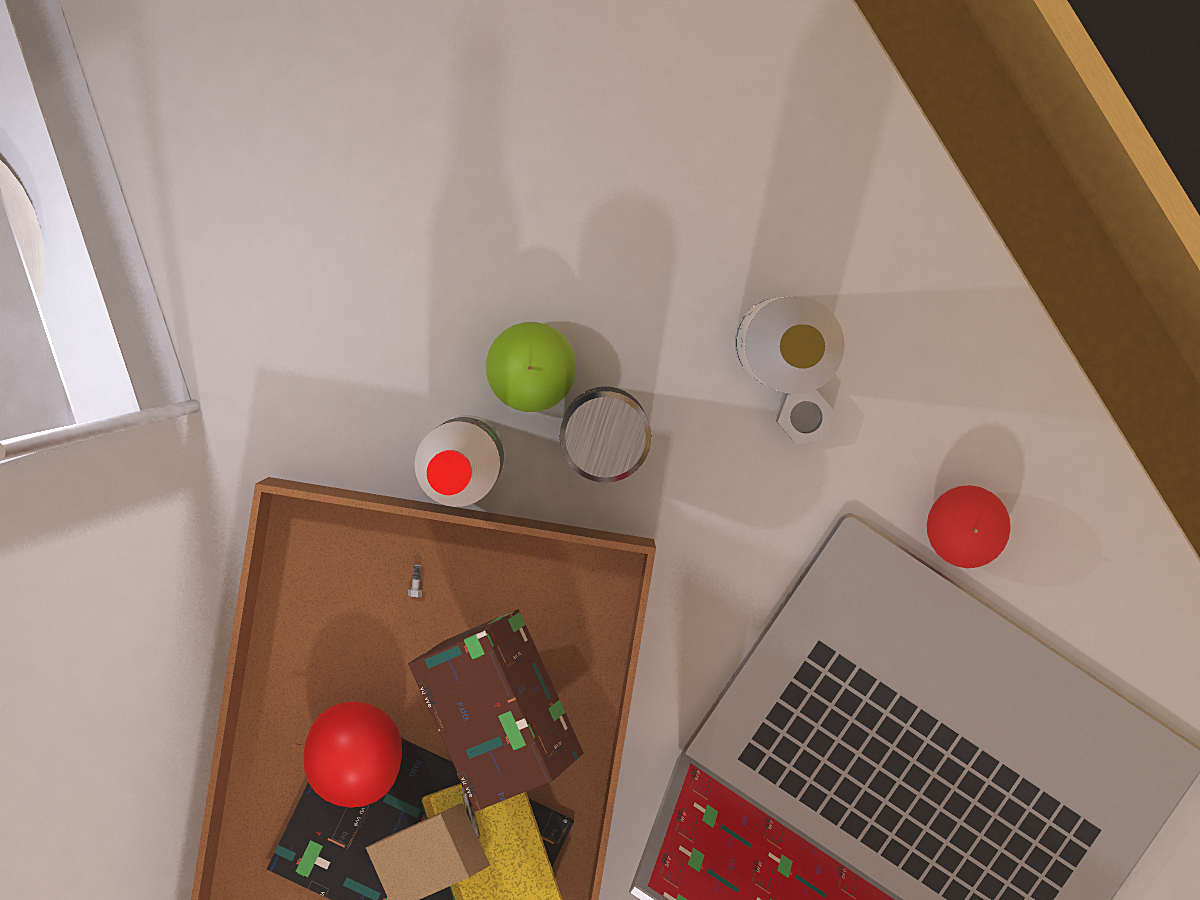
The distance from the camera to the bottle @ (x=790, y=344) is six feet.
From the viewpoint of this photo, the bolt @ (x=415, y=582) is six feet away.
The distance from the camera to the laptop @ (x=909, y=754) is six feet.
